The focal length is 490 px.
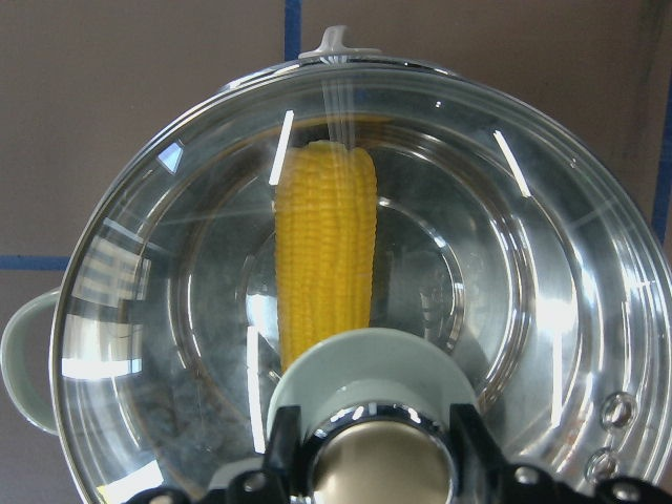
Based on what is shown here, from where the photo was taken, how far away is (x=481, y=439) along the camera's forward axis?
5.15 inches

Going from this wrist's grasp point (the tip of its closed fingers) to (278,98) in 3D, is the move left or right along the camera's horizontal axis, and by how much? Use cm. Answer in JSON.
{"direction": "left", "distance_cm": 3.6}

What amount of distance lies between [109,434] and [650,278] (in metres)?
0.231

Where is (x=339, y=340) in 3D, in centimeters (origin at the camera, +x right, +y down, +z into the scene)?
(-0.1, 2.9, 15.3)

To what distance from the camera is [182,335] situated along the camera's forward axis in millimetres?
295

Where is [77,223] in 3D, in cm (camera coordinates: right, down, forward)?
(-18.1, -1.7, 33.0)

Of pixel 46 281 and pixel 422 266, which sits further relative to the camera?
pixel 46 281

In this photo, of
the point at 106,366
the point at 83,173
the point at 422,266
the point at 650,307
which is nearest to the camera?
the point at 650,307

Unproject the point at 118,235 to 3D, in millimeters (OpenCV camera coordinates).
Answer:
(-97, -6, 211)

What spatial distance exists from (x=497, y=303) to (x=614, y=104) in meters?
0.152

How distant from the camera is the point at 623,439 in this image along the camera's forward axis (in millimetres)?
195

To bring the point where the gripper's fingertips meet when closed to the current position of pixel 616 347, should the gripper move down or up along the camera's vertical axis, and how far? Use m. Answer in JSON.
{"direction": "up", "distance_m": 0.020}

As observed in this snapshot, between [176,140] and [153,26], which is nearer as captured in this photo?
[176,140]

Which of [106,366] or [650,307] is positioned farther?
[106,366]

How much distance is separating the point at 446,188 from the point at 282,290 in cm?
10.6

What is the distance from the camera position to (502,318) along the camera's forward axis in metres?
0.287

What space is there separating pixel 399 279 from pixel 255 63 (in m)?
0.164

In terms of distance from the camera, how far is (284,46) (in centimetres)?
30.7

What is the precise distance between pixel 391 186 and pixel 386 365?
0.153 metres

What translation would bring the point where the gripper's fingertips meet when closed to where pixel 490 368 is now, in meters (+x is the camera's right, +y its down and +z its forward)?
(0.078, 0.011, 0.131)

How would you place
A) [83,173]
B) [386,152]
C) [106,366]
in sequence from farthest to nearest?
[83,173]
[386,152]
[106,366]

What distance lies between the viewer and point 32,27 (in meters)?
0.307

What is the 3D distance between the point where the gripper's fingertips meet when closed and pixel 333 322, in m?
0.083

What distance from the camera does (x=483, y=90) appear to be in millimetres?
175

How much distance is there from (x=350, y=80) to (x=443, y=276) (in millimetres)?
149

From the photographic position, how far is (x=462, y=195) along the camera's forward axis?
0.877 feet

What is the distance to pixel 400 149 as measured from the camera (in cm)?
24.4
